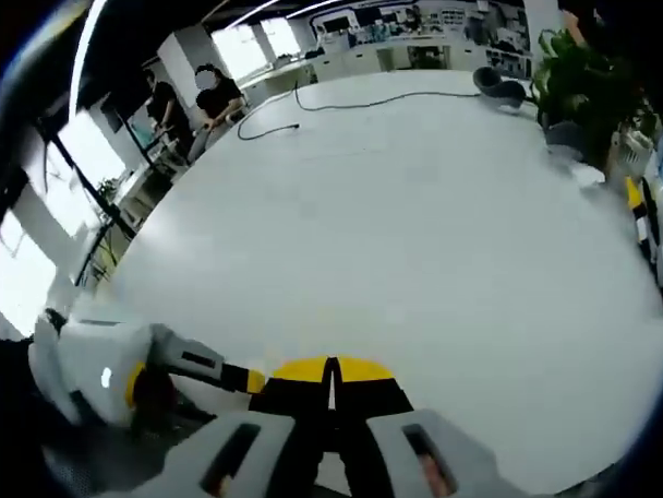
<question>Tell me whether the point at (428, 138) is closer to the camera than the point at (231, 117).</question>
<answer>yes</answer>
<question>Checking: how far is the point at (510, 319) from my camera right now, in inches? Number only.</question>
<answer>6.2</answer>
<question>Answer this for the image: the point at (511, 230) closer to the camera than the point at (371, 72)?</question>
<answer>yes</answer>
<question>how far between the point at (510, 263) and the point at (428, 138)
Answer in inches. Number only.</question>
<answer>10.8</answer>
<question>Give me the depth of the point at (362, 193). Answer in inches. Number only.</question>
<answer>12.3</answer>
